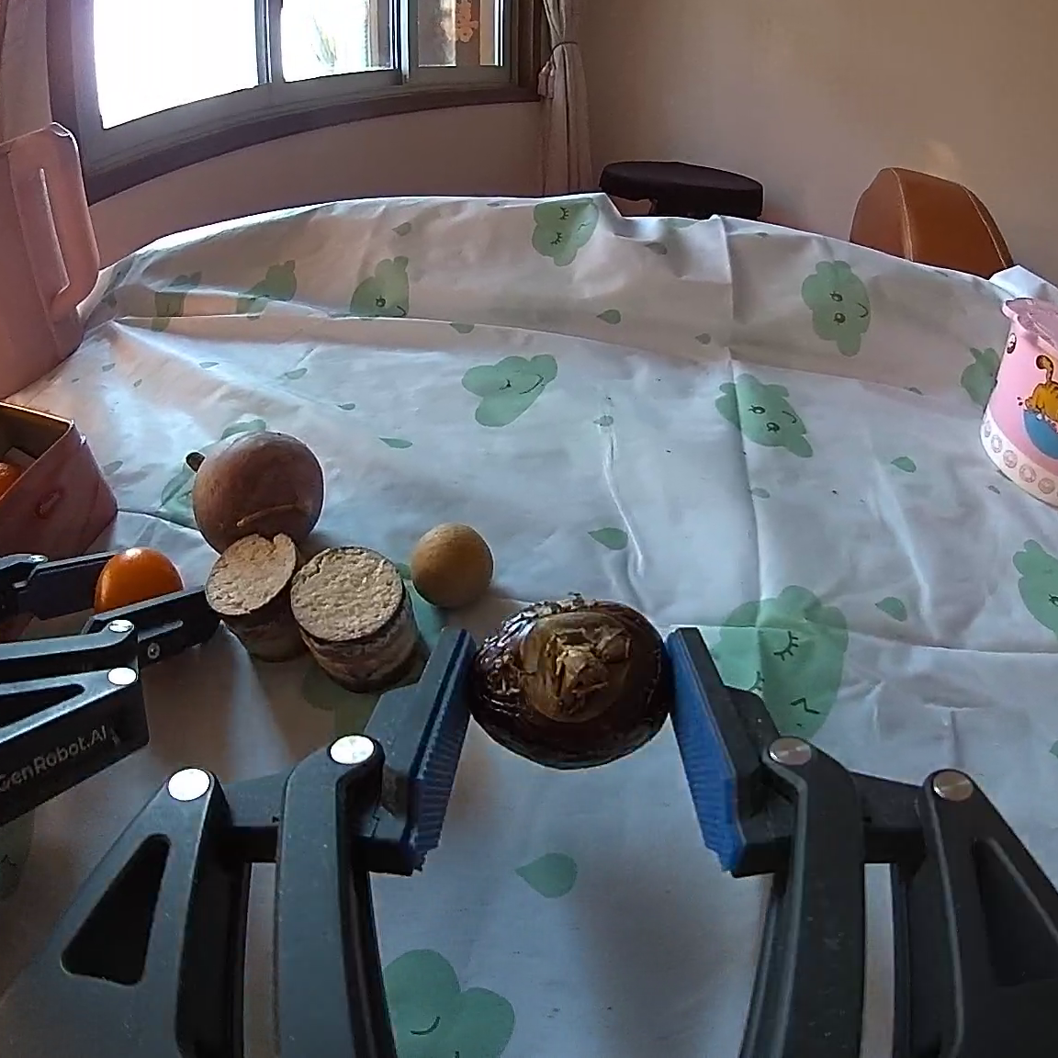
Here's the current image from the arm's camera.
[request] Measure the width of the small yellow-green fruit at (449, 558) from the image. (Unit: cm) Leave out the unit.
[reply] 2.5
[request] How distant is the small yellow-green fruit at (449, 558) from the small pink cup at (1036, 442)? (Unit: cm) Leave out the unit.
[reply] 28.0
